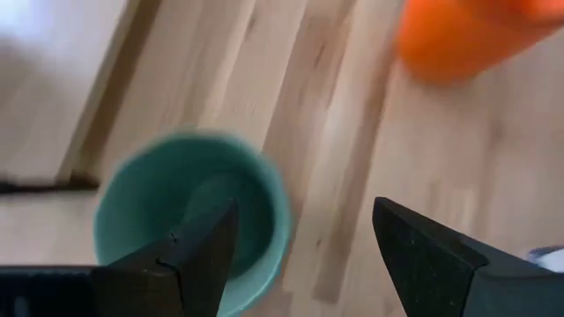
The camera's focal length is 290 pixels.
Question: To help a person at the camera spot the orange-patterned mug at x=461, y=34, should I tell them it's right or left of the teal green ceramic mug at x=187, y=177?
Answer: right

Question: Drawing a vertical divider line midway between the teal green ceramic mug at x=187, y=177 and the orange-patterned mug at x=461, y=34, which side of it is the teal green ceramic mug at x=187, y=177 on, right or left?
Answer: left

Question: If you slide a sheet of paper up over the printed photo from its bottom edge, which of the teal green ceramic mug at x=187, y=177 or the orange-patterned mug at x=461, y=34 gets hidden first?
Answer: the teal green ceramic mug

